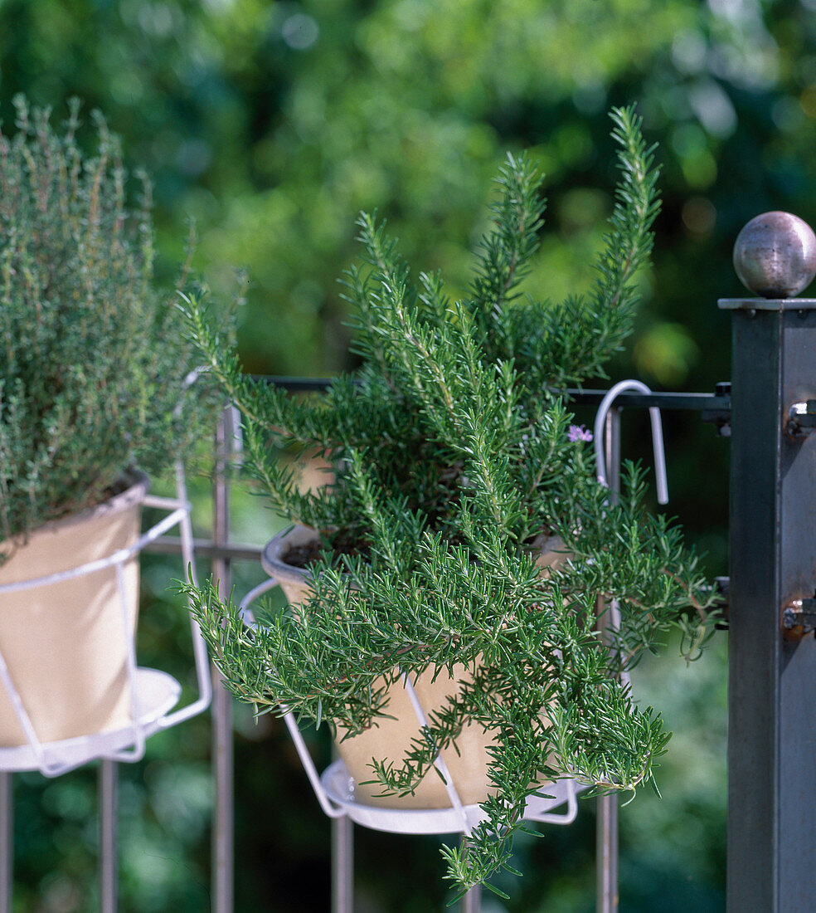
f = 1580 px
(1) how long is the thing, the rosemary plant at 469,519
A rough figure will do.
Solution: 423 millimeters
(2) Check whether the width of the white wire pot holder at 459,812 is under 200 millimeters. Yes or no?
Solution: no
(3) Could a parallel gripper set to 300 millimeters close around the terracotta pot at 401,706? Yes or no?
Solution: yes
(4) Planning a pinch grasp on the curved wire hanger at 654,436: how wide is it? A rough figure will do.
Solution: 48 millimeters
(5) Before the grasp: does the rosemary plant at 469,519 fit within a 100 millimeters grip aperture? Yes or no?
Solution: no
